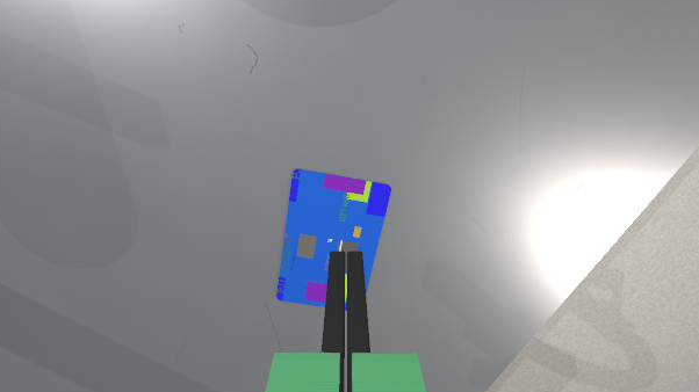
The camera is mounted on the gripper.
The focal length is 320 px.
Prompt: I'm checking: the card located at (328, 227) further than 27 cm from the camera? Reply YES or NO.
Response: NO

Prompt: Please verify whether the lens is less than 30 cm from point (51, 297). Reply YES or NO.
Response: YES

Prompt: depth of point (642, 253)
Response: About 103.9 cm.

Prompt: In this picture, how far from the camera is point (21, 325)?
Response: Depth: 20.5 cm.

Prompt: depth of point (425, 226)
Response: About 18.4 cm from the camera.

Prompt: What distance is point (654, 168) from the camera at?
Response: Estimated at 17.4 cm.

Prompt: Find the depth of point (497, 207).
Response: It's 18.0 cm away.

